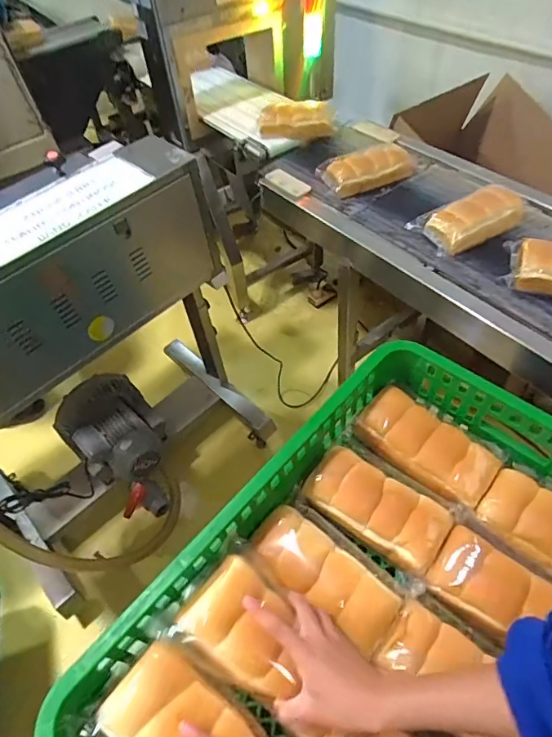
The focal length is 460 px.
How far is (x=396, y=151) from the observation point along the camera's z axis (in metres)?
1.12

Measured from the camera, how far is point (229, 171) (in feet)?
4.93

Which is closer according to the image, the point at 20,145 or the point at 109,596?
the point at 109,596

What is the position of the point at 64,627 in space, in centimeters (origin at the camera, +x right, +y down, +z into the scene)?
(-56.6, 69.2, 121.9)

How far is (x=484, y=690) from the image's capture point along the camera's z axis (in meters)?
0.37

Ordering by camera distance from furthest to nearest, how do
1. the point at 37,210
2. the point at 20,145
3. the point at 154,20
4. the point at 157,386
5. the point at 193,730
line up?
the point at 157,386 > the point at 20,145 > the point at 154,20 > the point at 37,210 > the point at 193,730

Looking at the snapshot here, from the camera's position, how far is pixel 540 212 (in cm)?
98.2

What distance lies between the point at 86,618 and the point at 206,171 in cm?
137.6

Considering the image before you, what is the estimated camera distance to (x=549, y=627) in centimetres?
35.1

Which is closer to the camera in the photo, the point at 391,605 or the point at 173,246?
the point at 391,605

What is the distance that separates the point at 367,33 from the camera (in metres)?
2.12

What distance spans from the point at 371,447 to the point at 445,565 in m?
0.17

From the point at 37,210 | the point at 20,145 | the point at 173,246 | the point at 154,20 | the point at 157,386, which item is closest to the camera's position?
the point at 37,210

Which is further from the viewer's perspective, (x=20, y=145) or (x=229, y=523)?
(x=20, y=145)

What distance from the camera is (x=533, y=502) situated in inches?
22.52

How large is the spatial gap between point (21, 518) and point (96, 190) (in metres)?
0.96

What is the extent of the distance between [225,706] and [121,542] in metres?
0.99

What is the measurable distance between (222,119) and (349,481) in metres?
1.24

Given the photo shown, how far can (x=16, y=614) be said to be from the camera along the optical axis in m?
1.21

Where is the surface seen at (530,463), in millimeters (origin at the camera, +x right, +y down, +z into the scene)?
(341, 127, 612)

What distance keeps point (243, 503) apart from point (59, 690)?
0.24 meters

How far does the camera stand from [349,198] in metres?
1.09

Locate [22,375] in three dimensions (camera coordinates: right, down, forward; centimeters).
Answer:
(-67.2, 1.8, 121.0)
